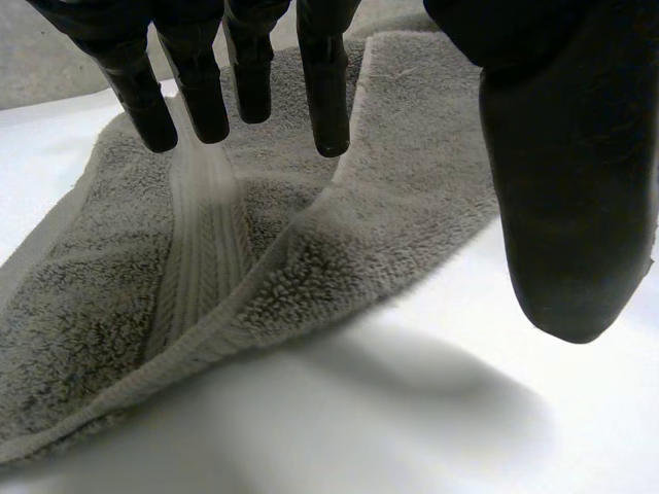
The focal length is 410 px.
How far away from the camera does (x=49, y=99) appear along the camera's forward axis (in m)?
0.593

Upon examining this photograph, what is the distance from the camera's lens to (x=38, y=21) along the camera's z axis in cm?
55.4
